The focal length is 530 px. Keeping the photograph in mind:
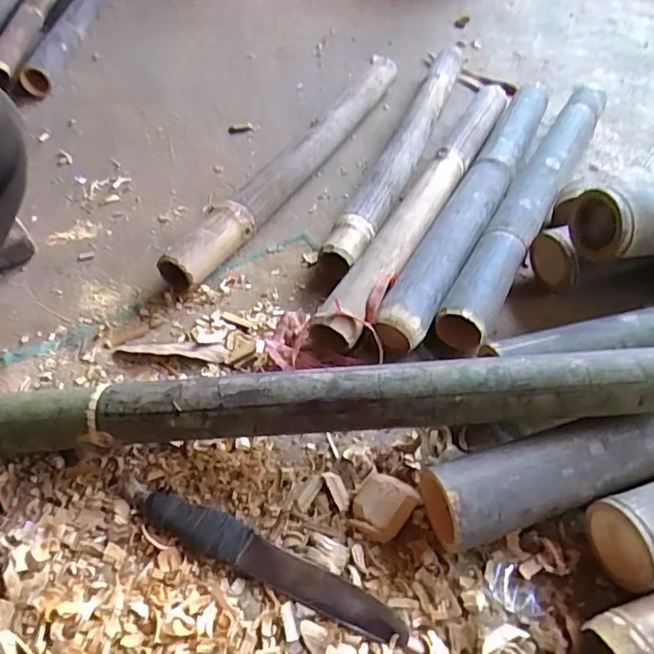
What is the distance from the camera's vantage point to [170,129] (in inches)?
36.79

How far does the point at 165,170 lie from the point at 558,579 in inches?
30.97

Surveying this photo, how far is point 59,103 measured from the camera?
962 millimetres

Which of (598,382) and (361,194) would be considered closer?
(598,382)

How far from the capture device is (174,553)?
479 millimetres

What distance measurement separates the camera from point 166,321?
2.153 feet

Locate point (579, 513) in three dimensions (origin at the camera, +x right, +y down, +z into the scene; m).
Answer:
(0.238, 0.176, 0.497)

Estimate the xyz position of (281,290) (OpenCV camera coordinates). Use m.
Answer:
(-0.060, -0.048, 0.692)

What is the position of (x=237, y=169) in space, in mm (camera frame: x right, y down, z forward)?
(-147, -257, 859)

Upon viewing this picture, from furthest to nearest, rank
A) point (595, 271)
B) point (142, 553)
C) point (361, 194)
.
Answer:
point (361, 194) → point (595, 271) → point (142, 553)

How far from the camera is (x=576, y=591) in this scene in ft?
1.494

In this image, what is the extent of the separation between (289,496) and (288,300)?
0.261m

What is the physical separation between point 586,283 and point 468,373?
30.5 centimetres

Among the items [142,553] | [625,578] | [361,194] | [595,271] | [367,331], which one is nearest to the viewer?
[625,578]

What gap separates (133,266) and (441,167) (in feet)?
1.529

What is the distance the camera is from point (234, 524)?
479 mm

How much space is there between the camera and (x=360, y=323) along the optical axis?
23.21 inches

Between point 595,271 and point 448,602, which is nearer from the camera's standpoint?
point 448,602

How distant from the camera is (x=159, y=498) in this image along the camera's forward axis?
0.492m

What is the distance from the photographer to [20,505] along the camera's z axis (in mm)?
510

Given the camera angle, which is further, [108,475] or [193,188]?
[193,188]

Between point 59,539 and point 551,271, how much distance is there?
0.637m

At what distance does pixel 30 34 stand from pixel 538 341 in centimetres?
118.1
